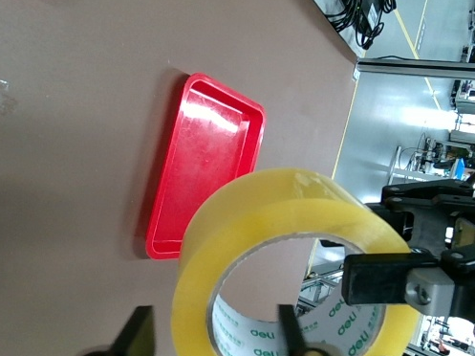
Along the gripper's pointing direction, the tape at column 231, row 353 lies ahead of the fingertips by 2 inches.
